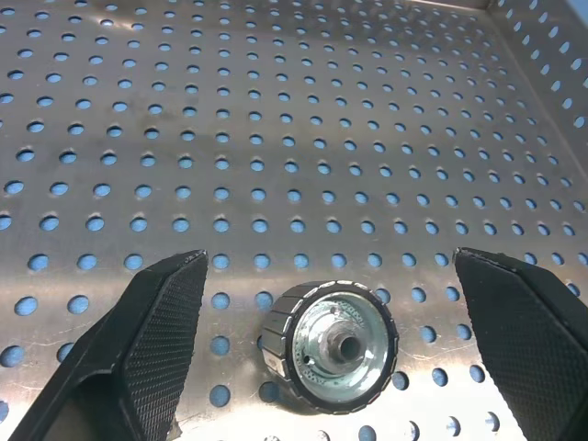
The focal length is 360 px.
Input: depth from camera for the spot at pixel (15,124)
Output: Around 0.155 m.
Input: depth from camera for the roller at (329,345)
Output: Around 0.108 m.
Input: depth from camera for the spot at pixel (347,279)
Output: Around 0.150 m.
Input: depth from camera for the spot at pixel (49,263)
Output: Around 0.129 m.
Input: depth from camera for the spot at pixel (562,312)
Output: Around 0.065 m.
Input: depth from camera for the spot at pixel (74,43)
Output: Around 0.185 m.
